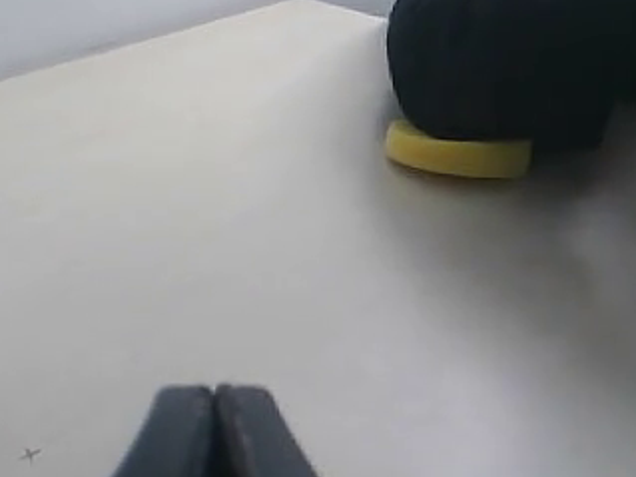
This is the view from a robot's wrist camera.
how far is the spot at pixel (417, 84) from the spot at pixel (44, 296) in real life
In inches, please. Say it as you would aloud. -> Thirteen inches
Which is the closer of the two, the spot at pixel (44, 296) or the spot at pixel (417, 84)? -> The spot at pixel (44, 296)
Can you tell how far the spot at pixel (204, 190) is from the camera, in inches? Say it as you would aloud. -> Twenty-six inches
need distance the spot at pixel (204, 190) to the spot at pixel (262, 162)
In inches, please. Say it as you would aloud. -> Three inches
